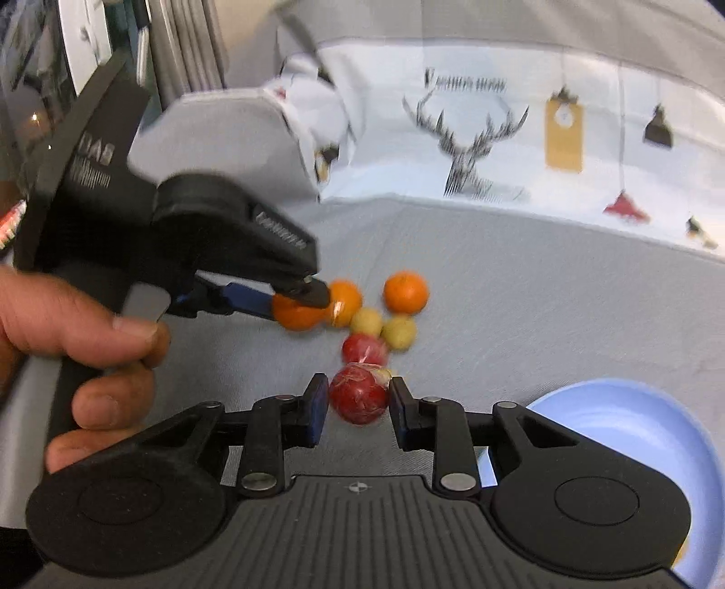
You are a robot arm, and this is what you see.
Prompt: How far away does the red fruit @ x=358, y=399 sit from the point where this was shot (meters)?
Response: About 0.130 meters from the camera.

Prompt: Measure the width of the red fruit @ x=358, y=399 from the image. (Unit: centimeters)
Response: About 2.5 centimeters.

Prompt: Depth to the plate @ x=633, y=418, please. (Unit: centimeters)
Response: Looks like 16.9 centimeters.

